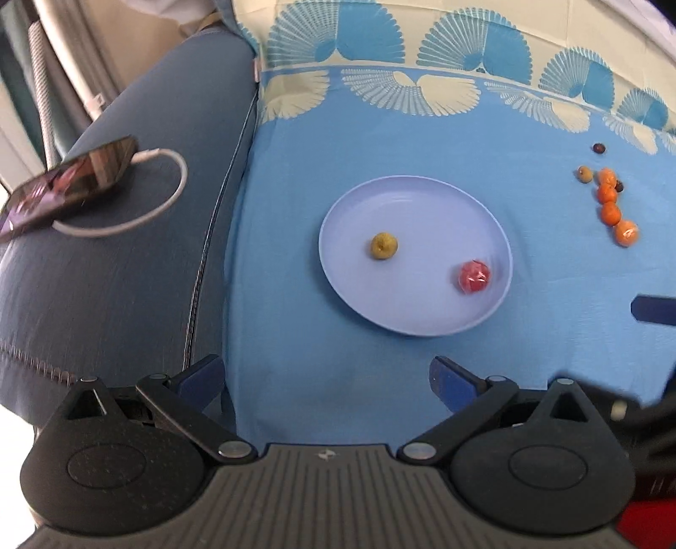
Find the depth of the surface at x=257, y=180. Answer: 395 millimeters
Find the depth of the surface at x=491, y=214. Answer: 314 millimeters
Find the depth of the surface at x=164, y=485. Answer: 44 millimeters
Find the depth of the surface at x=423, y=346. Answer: 270 millimeters
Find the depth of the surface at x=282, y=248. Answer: 336 millimeters
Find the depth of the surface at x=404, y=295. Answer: 297 millimeters
